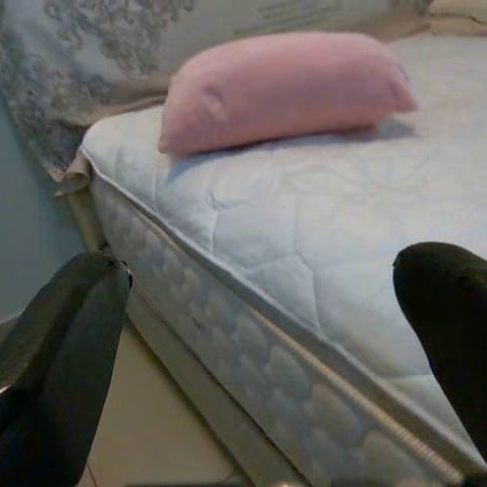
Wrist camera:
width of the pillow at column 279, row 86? The pillow at column 279, row 86: about 157 millimeters.
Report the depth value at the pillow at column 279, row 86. Roughly 597 millimeters.
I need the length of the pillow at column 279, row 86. Maybe 353 millimeters.
